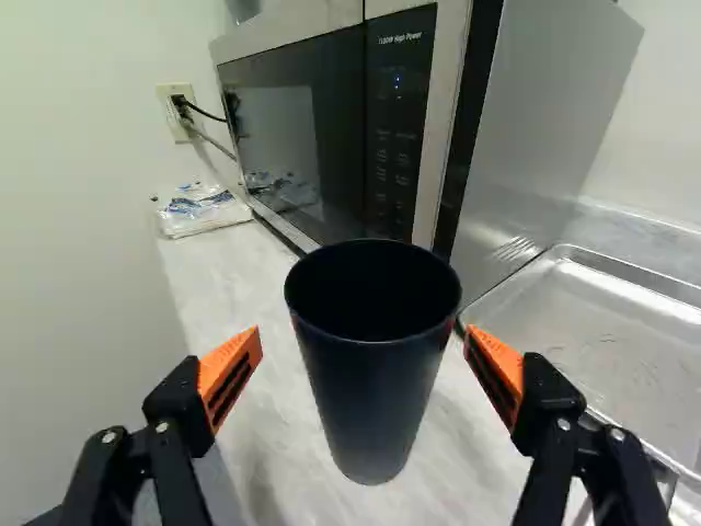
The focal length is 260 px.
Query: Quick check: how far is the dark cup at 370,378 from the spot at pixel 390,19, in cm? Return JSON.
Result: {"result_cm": 21.7}
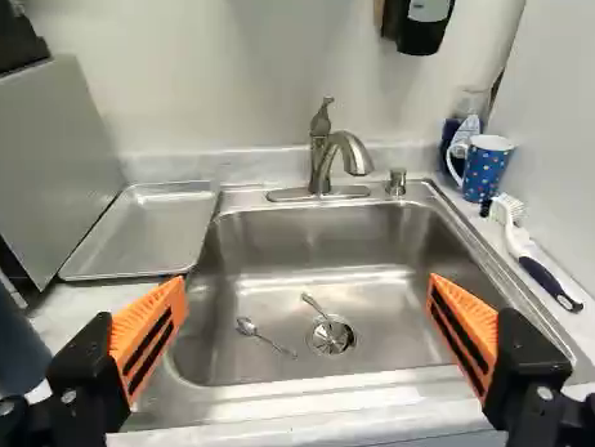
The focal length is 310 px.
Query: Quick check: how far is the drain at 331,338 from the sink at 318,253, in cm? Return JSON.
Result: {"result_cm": 20.7}
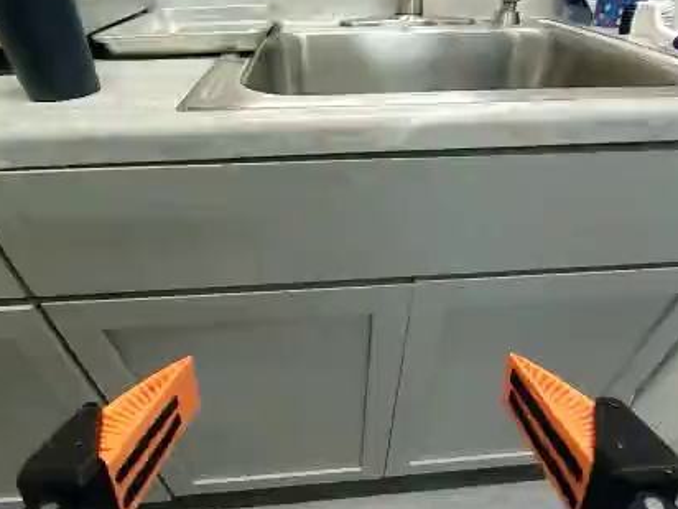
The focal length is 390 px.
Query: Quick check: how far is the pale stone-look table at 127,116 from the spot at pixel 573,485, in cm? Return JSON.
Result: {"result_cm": 43.1}
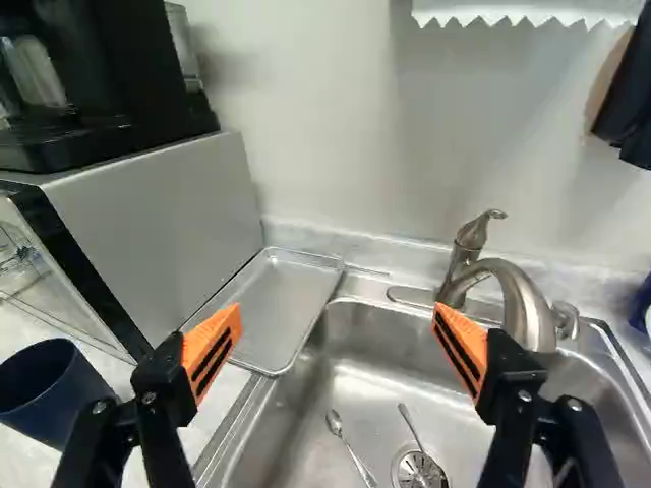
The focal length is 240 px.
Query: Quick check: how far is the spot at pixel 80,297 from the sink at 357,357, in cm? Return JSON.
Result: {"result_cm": 53.1}
